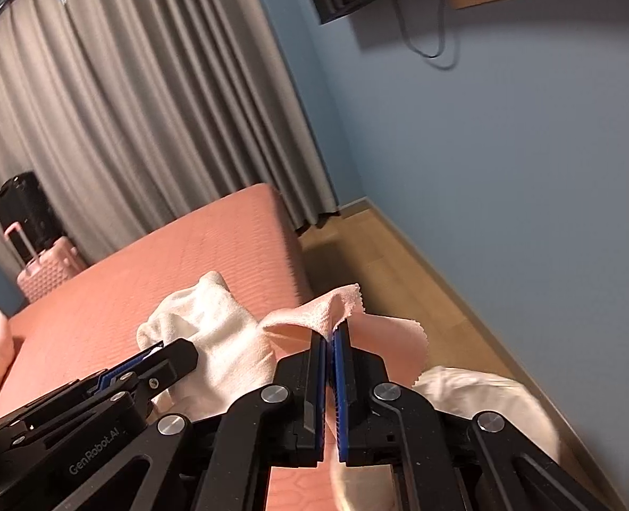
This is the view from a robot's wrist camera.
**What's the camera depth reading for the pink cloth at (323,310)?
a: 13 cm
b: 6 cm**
a

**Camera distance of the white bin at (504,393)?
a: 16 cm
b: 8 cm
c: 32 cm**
c

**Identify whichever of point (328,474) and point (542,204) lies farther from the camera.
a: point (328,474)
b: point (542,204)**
b

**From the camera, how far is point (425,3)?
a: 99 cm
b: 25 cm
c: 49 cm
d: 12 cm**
c

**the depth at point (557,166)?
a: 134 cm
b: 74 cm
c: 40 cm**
c

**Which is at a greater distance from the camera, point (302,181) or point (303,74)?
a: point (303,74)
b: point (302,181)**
b

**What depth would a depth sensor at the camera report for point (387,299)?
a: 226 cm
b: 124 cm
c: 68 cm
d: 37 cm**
b

